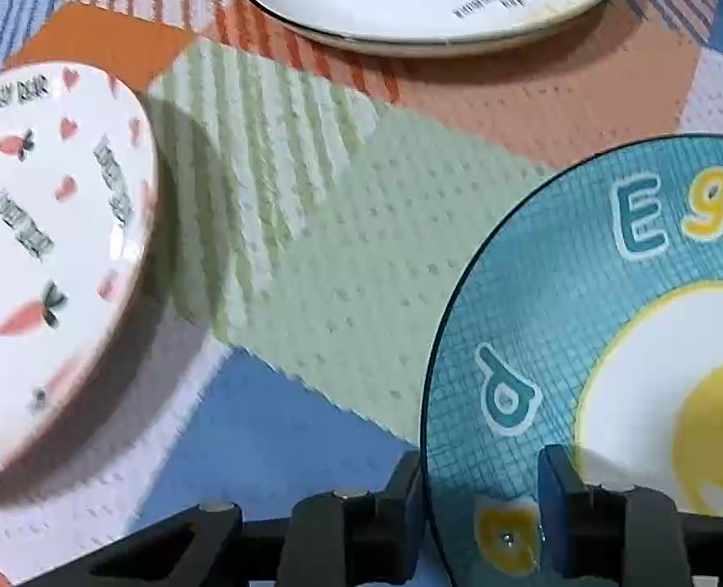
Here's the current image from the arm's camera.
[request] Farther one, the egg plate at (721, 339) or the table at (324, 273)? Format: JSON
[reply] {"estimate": "table"}
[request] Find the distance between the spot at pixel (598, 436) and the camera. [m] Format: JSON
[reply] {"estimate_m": 0.162}
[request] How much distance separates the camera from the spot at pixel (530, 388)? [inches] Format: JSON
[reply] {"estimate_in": 6.4}
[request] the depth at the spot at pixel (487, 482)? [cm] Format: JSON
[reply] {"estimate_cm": 14.7}
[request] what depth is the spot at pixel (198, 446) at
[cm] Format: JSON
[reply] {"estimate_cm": 19.8}
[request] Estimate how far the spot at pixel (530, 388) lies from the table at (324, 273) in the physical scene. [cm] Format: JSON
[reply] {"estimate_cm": 9.1}
